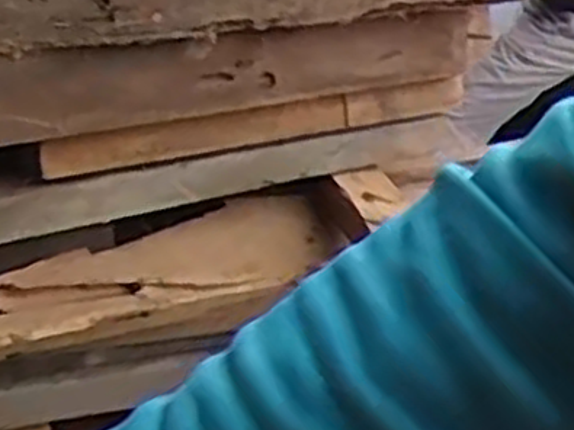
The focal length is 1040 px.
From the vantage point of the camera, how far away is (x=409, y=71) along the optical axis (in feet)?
3.450

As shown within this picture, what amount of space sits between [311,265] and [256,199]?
89 millimetres

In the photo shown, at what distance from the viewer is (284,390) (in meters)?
0.248

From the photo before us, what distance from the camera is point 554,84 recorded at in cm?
257.8

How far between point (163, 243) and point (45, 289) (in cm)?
12.0

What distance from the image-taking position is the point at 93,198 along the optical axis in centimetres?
93.2

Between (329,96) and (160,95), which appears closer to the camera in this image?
(160,95)

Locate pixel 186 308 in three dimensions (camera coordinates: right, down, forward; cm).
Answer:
(-9.4, 8.8, 98.1)

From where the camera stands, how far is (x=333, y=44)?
38.30 inches

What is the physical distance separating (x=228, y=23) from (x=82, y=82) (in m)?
0.137

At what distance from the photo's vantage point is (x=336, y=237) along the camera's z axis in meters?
1.086

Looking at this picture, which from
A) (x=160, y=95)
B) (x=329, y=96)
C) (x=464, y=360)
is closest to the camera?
(x=464, y=360)

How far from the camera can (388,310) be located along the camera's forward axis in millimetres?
252

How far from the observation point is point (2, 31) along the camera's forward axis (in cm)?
81.5

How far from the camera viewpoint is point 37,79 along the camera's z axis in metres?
0.848

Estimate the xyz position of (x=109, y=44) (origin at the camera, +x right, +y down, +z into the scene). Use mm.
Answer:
(-148, -143, 872)

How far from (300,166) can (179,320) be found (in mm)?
193

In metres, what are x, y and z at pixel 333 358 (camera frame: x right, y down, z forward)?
(0.011, 0.034, 0.249)

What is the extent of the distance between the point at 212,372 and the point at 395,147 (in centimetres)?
85.2

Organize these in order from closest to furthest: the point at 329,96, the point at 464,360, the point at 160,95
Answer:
the point at 464,360
the point at 160,95
the point at 329,96

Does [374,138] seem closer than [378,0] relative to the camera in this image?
No

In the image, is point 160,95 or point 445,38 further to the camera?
point 445,38

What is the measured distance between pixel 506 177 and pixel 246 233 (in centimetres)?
78.0
